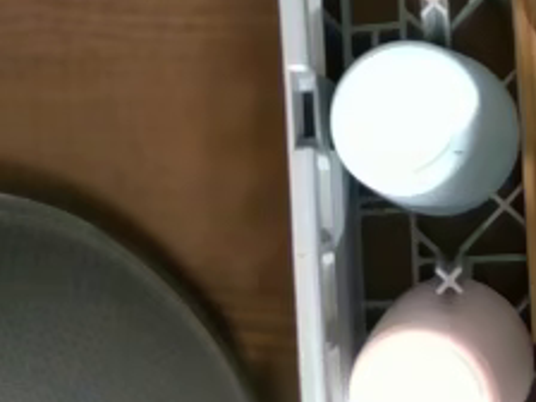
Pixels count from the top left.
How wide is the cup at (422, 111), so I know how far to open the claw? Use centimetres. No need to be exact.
roughly 6 centimeters
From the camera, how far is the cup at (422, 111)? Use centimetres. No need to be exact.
About 29 centimeters.
